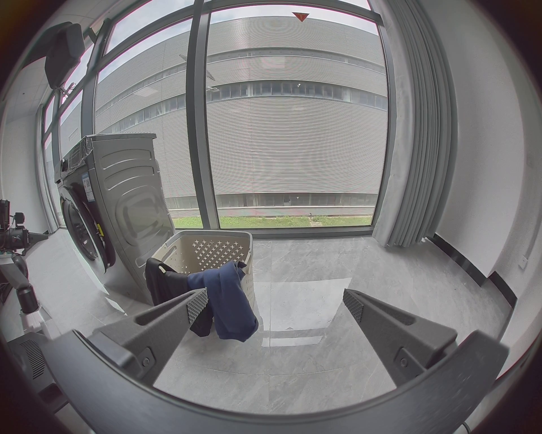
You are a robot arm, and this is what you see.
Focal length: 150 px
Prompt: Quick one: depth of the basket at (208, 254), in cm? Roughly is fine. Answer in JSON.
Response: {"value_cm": 68}

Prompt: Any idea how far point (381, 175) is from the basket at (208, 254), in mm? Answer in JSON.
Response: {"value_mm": 1437}

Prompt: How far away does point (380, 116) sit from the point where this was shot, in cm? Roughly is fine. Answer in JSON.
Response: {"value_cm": 87}

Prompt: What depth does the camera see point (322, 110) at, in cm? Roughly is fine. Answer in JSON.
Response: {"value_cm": 88}

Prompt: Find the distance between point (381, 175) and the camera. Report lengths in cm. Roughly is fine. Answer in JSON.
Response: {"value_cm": 107}

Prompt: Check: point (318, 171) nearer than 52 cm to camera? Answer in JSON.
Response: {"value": false}

